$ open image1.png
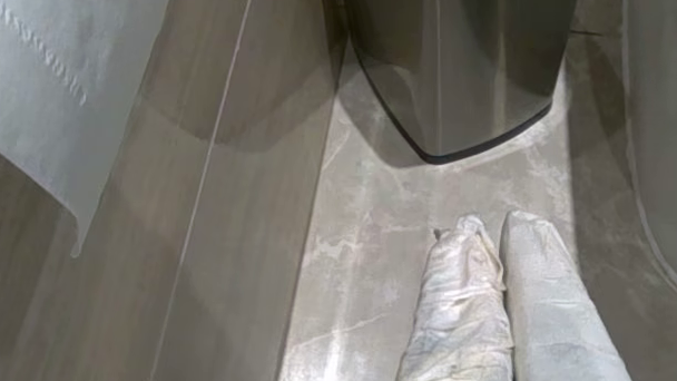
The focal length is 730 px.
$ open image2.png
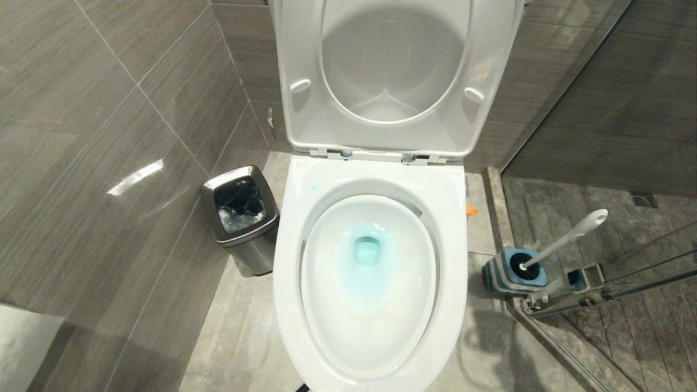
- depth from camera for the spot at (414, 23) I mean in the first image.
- ~610 mm
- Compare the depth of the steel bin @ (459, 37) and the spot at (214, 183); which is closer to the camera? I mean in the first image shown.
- the spot at (214, 183)
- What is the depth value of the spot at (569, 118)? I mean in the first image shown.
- ~823 mm
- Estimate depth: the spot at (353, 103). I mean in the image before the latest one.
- ~871 mm
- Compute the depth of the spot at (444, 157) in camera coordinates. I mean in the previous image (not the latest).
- ~807 mm
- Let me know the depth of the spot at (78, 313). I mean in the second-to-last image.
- ~375 mm
